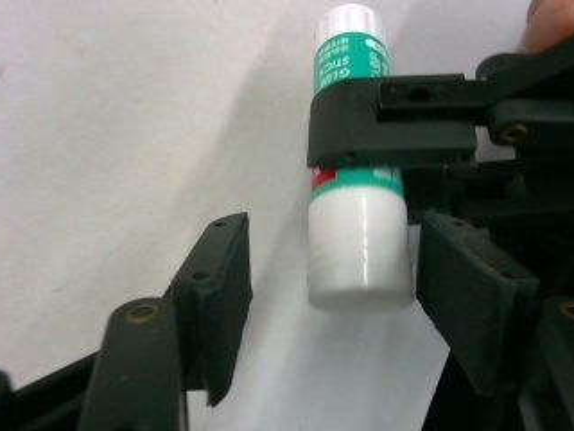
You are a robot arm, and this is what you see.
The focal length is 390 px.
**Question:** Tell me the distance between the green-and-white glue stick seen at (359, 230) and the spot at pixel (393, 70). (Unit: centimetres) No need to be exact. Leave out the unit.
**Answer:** 10

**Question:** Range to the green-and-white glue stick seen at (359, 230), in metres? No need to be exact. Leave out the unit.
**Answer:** 0.11

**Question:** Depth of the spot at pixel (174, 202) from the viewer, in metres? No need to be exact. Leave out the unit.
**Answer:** 0.15

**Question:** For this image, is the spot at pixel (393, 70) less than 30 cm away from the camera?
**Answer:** yes

